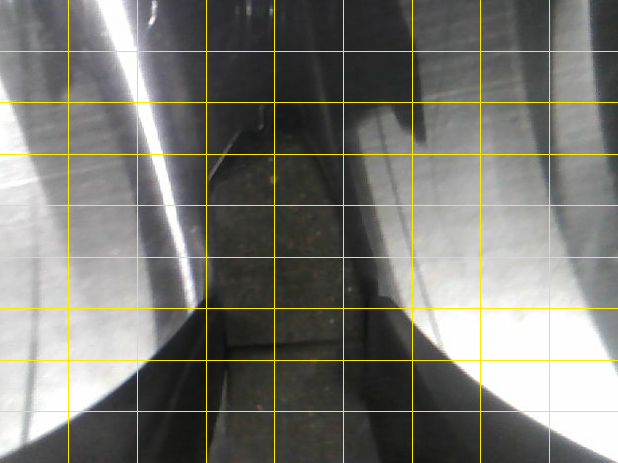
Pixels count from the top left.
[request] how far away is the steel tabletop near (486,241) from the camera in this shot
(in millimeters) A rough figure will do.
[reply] 136
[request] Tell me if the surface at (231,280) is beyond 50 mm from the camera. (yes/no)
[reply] Yes
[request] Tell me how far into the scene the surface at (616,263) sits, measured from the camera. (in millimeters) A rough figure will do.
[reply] 140
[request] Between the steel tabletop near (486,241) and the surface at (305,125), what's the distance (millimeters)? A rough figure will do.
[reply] 59
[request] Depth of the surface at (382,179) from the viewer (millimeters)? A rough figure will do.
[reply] 130
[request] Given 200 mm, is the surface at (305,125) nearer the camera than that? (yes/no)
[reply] Yes
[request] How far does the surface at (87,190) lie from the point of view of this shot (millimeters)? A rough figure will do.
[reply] 126
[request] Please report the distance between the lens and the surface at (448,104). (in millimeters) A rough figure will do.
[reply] 126
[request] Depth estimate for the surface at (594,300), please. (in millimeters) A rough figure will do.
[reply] 142
